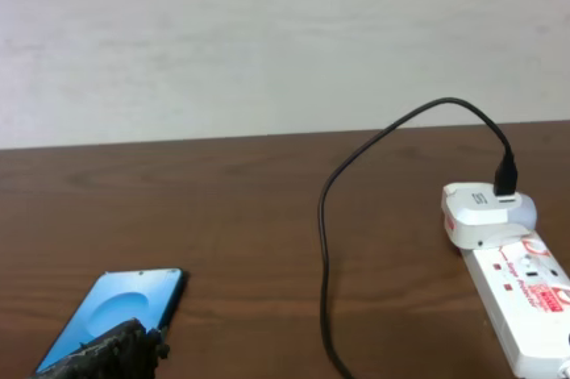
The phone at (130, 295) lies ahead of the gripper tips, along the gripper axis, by 0.192 metres.
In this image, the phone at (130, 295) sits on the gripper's left.
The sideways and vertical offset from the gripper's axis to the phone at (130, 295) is 0.169 metres to the left and 0.139 metres down.
